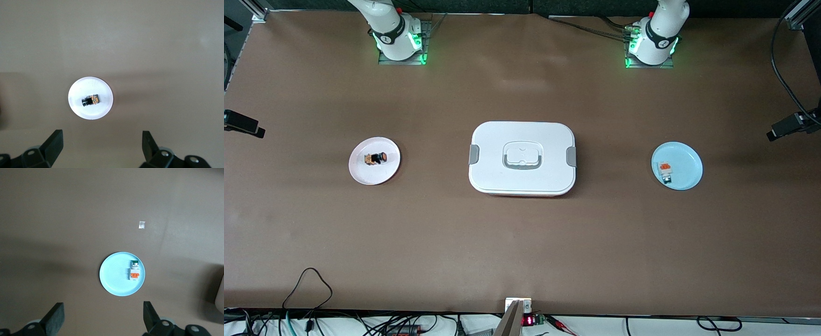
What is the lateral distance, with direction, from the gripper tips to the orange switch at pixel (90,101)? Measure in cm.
left 7.4 centimetres
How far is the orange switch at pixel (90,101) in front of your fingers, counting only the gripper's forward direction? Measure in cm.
37.7 centimetres
